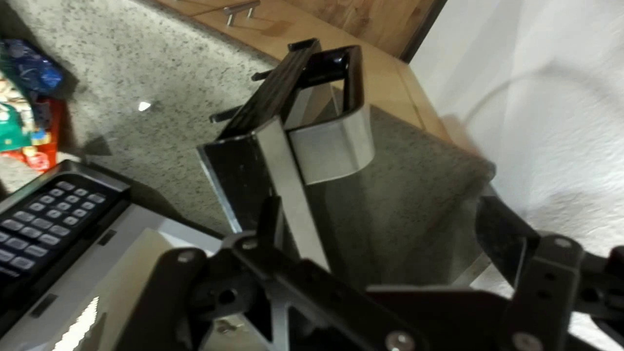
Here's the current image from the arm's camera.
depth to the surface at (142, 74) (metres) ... 0.450
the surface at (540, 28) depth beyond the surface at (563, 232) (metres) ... 0.181
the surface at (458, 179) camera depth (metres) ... 0.482
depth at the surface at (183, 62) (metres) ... 0.436
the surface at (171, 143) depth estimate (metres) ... 0.498
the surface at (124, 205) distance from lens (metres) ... 0.500
